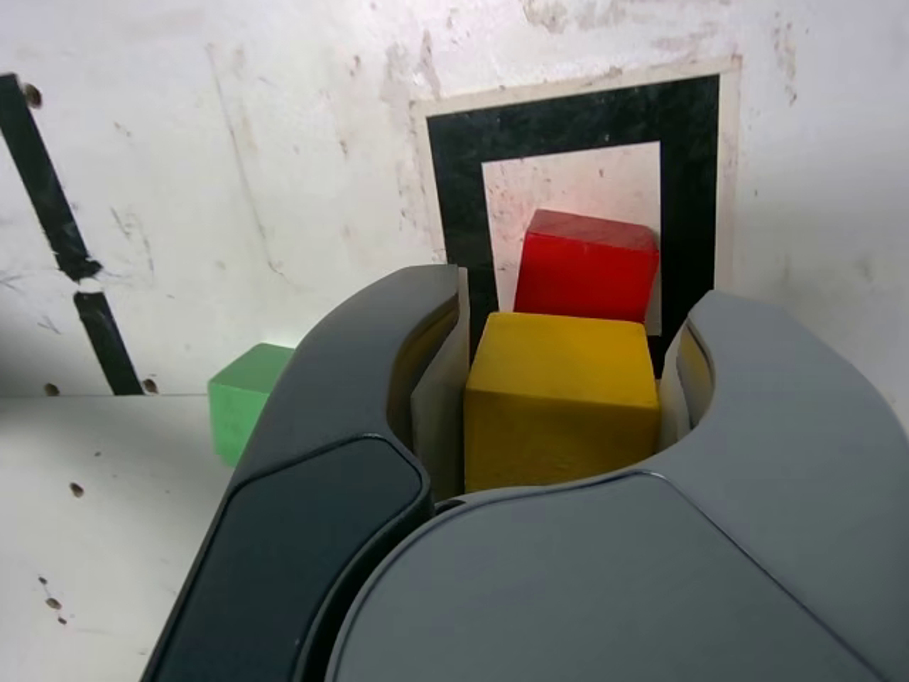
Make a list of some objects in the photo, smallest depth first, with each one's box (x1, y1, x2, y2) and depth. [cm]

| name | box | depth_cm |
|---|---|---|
| red cube | [514, 210, 659, 323] | 16.6 |
| green cube | [207, 344, 294, 466] | 21.8 |

